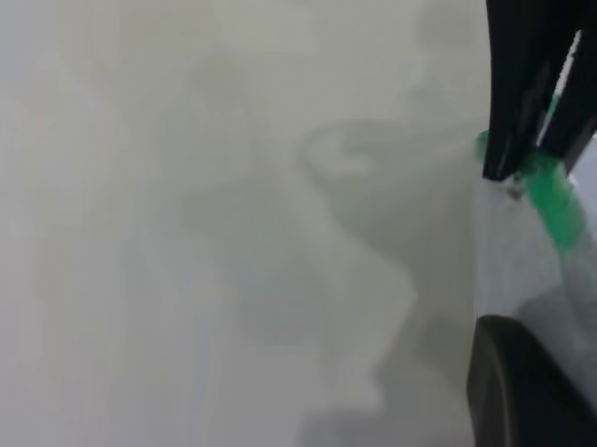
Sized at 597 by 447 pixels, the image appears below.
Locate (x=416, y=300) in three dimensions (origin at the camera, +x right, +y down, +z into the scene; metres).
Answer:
(0.064, 0.040, 0.328)

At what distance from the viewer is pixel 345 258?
34.3 centimetres

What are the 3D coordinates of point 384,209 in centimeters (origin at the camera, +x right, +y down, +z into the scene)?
(4.9, -1.3, 35.2)

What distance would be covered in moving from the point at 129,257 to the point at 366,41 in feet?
0.710

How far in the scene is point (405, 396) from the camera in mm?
311

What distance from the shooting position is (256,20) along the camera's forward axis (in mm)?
416

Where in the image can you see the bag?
(518,251)

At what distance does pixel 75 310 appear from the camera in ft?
1.133

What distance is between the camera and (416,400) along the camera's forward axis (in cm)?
30.9

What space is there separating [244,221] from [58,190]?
0.127m

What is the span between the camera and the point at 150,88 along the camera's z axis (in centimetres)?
40.2

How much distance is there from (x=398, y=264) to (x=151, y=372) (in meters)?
0.156

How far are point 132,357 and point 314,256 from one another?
121 millimetres

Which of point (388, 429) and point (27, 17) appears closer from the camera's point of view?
point (388, 429)

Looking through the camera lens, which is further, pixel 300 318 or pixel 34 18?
pixel 34 18

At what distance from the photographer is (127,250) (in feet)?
1.163

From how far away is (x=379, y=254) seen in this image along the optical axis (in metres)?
0.342
